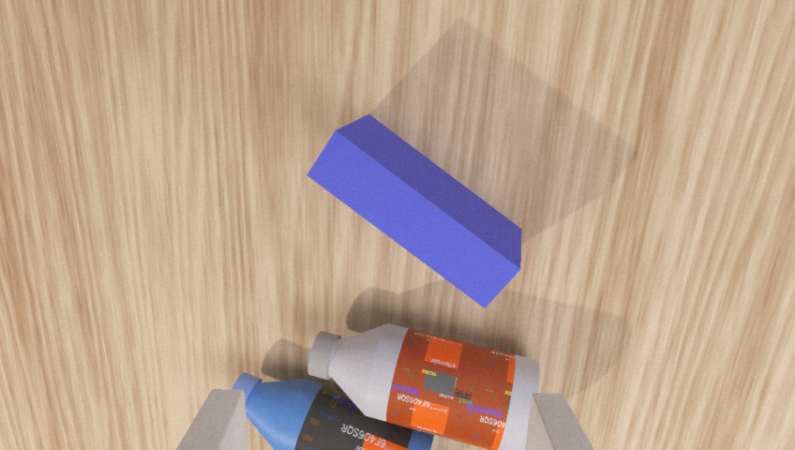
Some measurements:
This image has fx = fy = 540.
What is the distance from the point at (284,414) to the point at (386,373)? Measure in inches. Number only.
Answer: 3.5
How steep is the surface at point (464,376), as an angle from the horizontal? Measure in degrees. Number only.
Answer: 52
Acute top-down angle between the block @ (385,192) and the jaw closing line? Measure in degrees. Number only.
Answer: 34
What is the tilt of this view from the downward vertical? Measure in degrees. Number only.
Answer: 23
